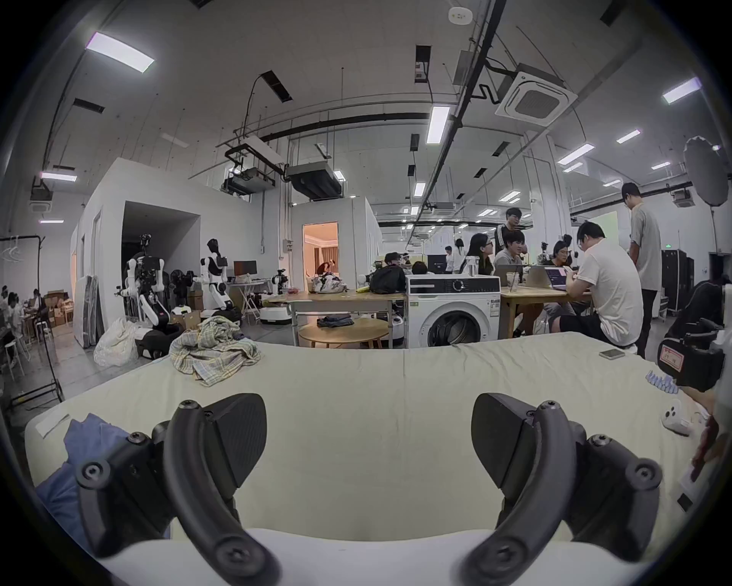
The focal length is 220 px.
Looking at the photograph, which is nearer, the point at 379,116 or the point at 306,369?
the point at 306,369

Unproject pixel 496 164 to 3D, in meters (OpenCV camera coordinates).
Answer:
(5.012, -4.963, 6.403)

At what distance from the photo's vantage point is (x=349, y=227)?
6.060 m

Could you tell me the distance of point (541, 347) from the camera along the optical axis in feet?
2.249

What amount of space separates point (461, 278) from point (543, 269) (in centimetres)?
91.5

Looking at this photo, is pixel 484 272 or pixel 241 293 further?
pixel 241 293

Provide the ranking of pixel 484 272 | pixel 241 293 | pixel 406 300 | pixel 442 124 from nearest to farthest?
1. pixel 406 300
2. pixel 484 272
3. pixel 442 124
4. pixel 241 293

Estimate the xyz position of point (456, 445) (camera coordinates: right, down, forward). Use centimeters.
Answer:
(16.6, 27.9, 31.5)

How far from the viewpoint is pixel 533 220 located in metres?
5.105

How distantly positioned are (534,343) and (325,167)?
524.4 centimetres

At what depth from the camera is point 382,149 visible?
20.333 ft

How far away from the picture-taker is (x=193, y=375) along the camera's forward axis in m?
0.526

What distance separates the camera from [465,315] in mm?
1223

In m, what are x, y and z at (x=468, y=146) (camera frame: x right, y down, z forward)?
(3.461, -4.979, 5.727)

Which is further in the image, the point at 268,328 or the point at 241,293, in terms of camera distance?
the point at 241,293

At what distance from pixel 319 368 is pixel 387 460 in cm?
44.4

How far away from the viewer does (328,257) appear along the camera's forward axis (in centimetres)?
673.8

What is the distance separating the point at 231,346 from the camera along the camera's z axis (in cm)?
67.7

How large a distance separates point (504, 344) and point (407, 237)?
7431 mm

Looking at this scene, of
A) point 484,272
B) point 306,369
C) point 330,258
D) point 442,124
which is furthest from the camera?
point 330,258

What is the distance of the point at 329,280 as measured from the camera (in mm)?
1596

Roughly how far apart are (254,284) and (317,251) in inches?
122.39

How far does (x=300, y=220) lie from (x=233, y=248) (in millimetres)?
2254
